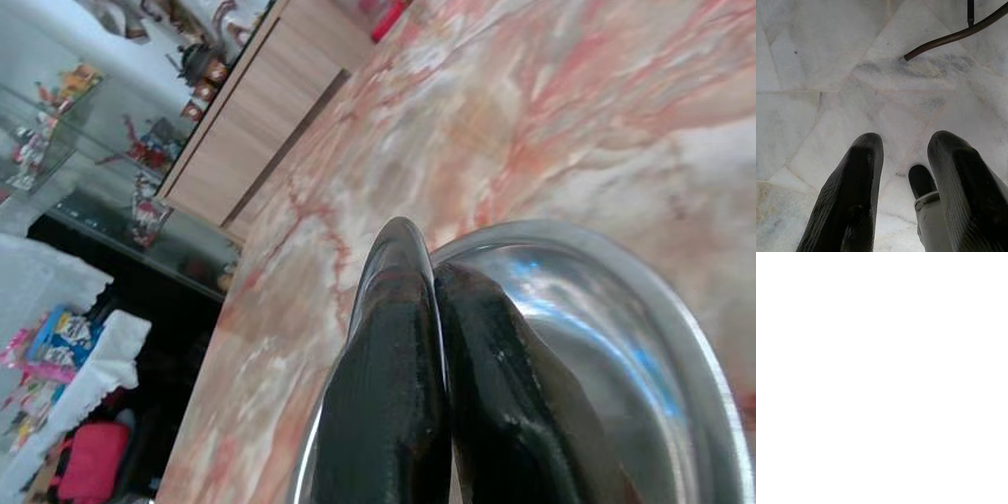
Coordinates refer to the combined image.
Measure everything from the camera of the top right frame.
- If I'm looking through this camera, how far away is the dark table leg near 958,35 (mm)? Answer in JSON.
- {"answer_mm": 568}
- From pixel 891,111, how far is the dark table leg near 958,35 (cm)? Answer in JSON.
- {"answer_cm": 30.0}
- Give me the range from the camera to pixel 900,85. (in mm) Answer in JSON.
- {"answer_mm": 716}
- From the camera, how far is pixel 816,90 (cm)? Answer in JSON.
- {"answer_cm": 77.4}
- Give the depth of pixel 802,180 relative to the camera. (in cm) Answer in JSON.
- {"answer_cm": 73.8}
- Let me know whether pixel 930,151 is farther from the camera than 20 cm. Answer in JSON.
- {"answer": false}
